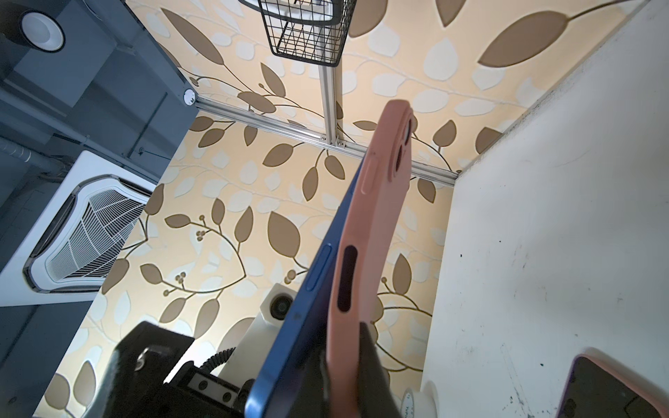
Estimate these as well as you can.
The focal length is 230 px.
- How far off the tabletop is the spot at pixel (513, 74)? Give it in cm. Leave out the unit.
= 5.4
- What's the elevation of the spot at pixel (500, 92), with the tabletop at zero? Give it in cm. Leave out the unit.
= 5.1
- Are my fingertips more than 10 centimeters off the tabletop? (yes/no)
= Yes
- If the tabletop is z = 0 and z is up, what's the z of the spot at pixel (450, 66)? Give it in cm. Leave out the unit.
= 16.1
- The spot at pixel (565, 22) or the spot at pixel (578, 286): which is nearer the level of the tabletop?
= spot at pixel (578, 286)
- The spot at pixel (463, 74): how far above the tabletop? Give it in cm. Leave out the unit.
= 13.2
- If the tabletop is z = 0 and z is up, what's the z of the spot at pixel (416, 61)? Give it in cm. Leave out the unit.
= 22.5
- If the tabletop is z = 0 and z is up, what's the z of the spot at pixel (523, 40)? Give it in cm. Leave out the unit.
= 7.6
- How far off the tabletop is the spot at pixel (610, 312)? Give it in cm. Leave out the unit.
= 0.0
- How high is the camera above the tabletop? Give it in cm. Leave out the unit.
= 24.4
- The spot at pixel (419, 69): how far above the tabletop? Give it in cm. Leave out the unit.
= 21.5
